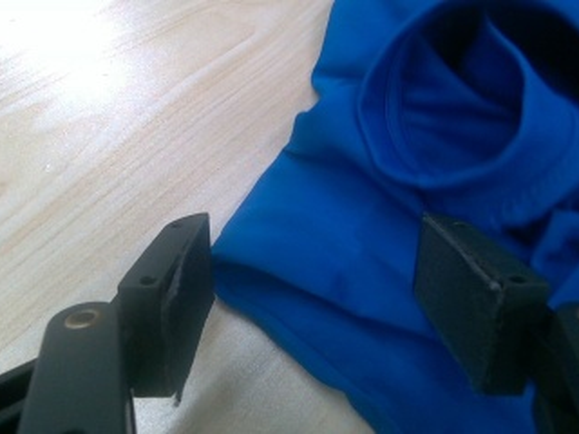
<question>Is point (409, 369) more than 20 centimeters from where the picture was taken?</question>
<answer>No.</answer>
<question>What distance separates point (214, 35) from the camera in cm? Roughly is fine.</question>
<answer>17</answer>
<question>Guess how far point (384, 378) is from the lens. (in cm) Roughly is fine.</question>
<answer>9</answer>
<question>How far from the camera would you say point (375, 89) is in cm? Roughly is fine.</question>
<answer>13</answer>
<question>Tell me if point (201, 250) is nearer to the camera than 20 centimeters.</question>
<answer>Yes.</answer>
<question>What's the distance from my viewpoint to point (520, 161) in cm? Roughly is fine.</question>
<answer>11</answer>
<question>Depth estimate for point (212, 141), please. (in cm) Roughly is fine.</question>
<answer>14</answer>
